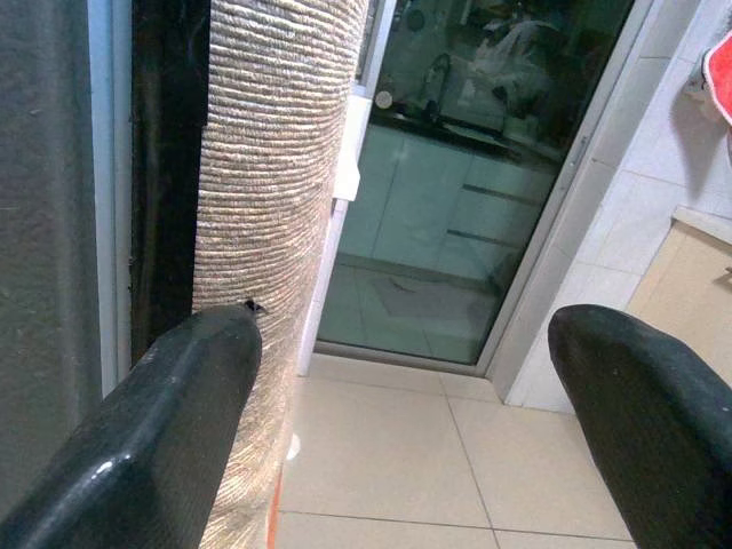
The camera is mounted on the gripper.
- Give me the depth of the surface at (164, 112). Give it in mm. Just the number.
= 79
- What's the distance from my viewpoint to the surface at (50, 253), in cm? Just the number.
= 8.8
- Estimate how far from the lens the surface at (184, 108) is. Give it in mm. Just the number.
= 79
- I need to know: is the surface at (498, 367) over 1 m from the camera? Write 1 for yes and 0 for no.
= 1
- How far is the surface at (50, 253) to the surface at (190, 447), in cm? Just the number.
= 5.1
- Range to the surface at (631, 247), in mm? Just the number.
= 1131
